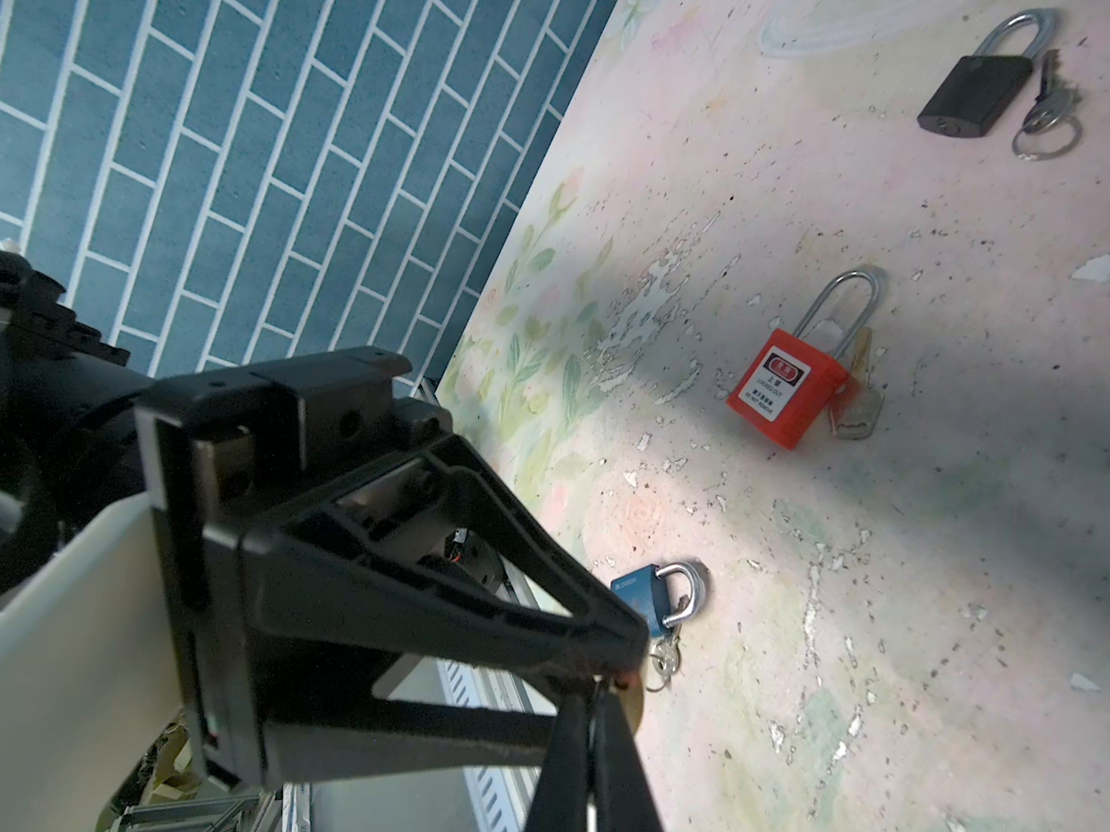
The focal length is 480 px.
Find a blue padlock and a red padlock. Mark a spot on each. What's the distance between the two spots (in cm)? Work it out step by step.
Blue padlock: pixel (642, 587), depth ≈ 28.2 cm
Red padlock: pixel (790, 381), depth ≈ 23.9 cm
Offset in the image plane ≈ 12.7 cm
Depth offset = 28.2 - 23.9 = 4.3 cm
Total distance = √(offset in the image plane² + depth offset²) = √(12.7² + 4.3²) = 13.4 cm
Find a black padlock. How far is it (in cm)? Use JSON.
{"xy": [986, 79], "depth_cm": 21.6}
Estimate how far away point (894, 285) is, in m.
0.233
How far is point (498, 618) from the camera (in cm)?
10.1
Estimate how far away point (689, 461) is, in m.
0.299
